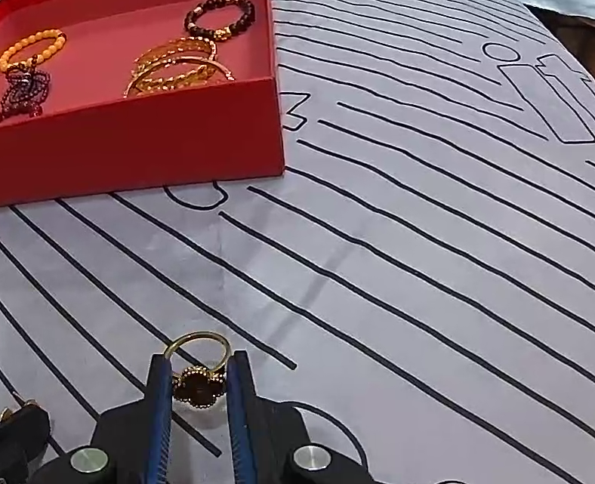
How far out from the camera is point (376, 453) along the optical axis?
0.430ft

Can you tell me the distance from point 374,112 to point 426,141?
33 millimetres

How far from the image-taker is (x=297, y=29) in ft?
0.985

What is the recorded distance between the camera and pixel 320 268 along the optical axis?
0.175m

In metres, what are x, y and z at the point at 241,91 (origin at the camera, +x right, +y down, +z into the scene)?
(-0.020, -0.057, 0.169)

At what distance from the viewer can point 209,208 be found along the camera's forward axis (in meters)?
0.197

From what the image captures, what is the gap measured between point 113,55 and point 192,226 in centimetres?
18.9

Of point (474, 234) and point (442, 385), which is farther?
point (474, 234)

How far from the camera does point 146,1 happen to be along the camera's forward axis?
0.348m

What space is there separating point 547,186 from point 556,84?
0.332 ft

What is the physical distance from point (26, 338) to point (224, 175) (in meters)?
0.110

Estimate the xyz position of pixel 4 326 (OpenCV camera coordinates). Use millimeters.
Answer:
(-121, 35, 165)

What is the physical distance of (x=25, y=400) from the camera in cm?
14.4

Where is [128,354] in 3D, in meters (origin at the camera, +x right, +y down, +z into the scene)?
(-0.059, 0.040, 0.156)

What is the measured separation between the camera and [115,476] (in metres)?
0.069

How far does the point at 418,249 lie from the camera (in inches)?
7.01

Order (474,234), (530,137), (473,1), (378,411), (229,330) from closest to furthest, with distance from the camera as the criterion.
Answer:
1. (378,411)
2. (229,330)
3. (474,234)
4. (530,137)
5. (473,1)

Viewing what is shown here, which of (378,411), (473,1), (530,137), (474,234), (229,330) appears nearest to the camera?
(378,411)

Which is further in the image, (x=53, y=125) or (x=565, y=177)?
(x=565, y=177)

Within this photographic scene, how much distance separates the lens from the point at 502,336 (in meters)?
0.153

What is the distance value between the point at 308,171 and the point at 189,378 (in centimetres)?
11.4

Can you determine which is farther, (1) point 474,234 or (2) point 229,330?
(1) point 474,234

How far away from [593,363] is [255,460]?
134mm
